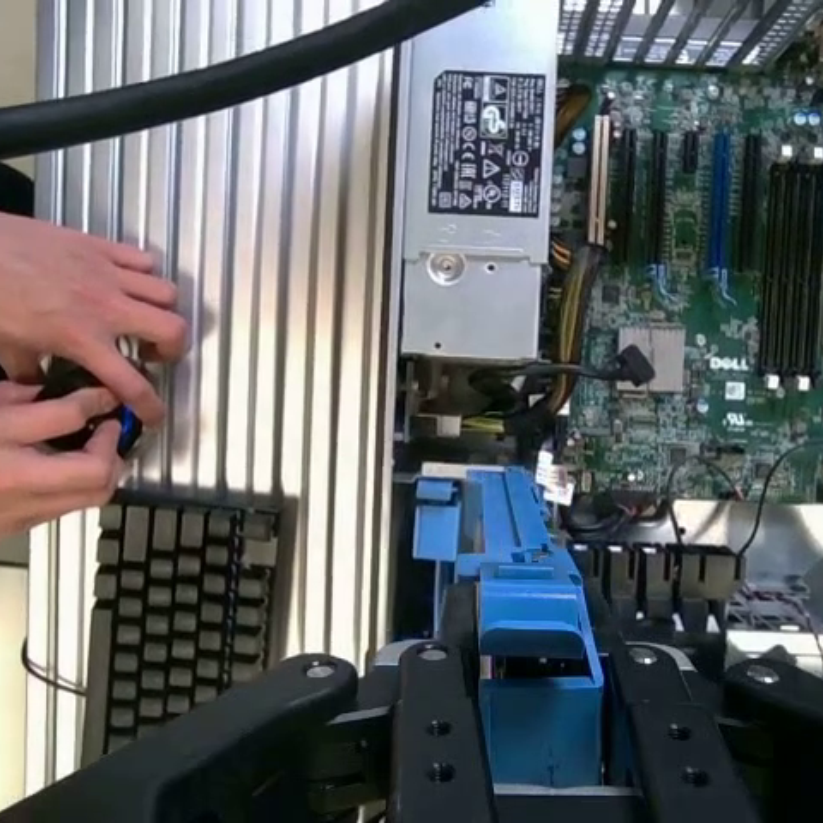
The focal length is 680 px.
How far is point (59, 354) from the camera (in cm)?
41.6
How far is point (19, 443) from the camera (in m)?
0.375
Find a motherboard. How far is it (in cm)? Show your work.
Pixel: (804, 223)
Edges: (778, 460), (792, 68)
Size in pixels = √((792 − 778)² + (460 − 68)²) = 392 px
Real size ≈ 26.3 cm
Distance from the camera = focal length × real size ÷ size in pixels = 680 × 26.3 ÷ 392 = 45.6 cm
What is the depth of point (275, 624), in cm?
47.3
